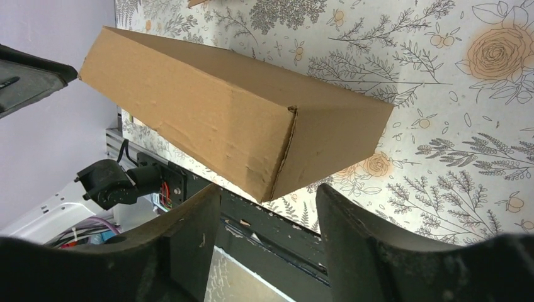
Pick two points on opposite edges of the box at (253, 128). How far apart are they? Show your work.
True size ≈ 29.7 cm
Edges: (80, 71), (355, 162)
Size in pixels = √((355 - 80)² + (162 - 71)²) = 290 px
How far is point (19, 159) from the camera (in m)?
0.65
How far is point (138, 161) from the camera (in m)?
0.67
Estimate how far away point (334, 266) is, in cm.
10.5
